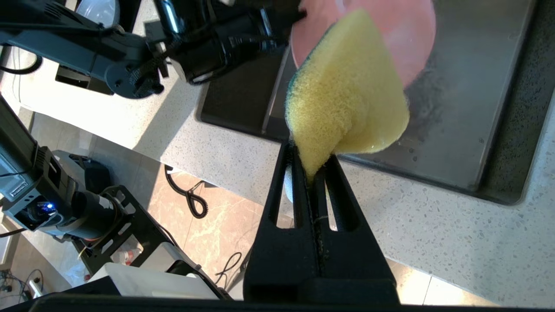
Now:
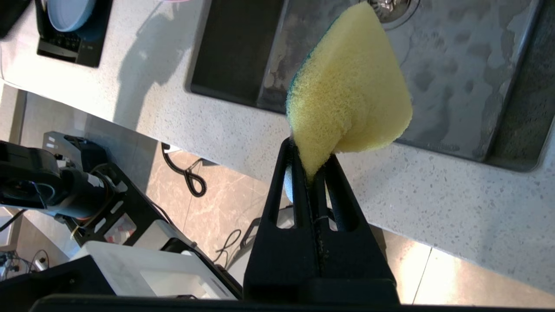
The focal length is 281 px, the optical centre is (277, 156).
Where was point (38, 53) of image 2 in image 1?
[56, 79]
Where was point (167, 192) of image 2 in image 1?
[168, 213]
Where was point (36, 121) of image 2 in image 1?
[42, 140]
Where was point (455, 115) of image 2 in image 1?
[448, 147]
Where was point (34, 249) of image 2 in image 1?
[29, 269]
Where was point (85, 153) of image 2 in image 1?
[89, 172]
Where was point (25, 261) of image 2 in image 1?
[19, 280]
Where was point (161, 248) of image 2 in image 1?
[167, 270]
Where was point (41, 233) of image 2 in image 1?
[38, 252]
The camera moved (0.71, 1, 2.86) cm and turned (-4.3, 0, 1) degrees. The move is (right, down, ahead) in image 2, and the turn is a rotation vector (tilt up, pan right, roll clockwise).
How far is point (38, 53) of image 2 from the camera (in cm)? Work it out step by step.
Same point in image 1: (56, 79)
Lens distortion: small
Corrected for the turn = (56, 79) rotated by (4.3, 0, -1) degrees = (49, 60)
Parallax in x = 49 - 38 = 11 px
Pixels from centre = 49 - 277 = -228 px
Depth = (focal length * move right - pixels from centre * move ahead) / parallax = (281 * 0.71 - (-228) * 2.86) / 11 = (199.51 - (-652.08)) / 11 = 851.59 / 11 = 77.4 cm
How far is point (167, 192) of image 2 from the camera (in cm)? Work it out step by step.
Same point in image 1: (168, 213)
Lens distortion: small
Corrected for the turn = (168, 213) rotated by (4.3, 0, -1) degrees = (170, 193)
Parallax in x = 170 - 167 = 3 px, too small to triangulate
Depth by eye: about 177.4 cm
